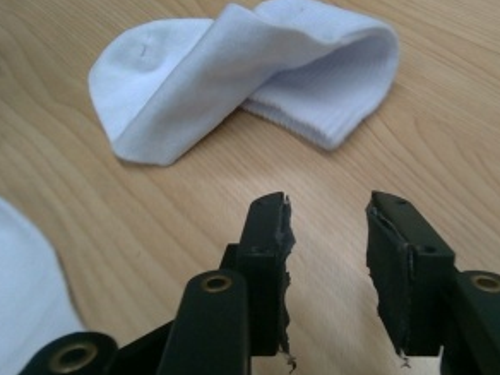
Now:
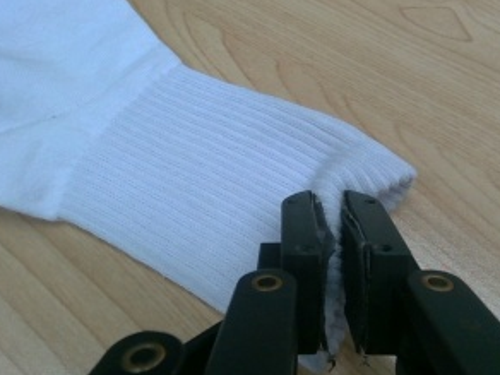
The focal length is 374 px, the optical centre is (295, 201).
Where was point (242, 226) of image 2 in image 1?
hidden
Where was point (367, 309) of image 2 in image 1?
on the gripper
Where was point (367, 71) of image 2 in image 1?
[498, 132]
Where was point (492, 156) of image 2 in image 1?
out of view
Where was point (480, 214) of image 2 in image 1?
out of view
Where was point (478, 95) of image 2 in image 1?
out of view
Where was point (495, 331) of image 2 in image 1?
on the gripper
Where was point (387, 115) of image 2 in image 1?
out of view
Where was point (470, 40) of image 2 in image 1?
out of view
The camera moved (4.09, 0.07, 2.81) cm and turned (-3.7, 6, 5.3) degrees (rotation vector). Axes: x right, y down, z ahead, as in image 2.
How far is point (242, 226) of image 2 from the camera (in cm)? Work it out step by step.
Same point in image 1: hidden, so can't triangulate
Depth ≈ 9.8 cm
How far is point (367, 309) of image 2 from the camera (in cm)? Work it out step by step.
Same point in image 1: it moves with the camera, so can't triangulate
Depth ≈ 7.4 cm
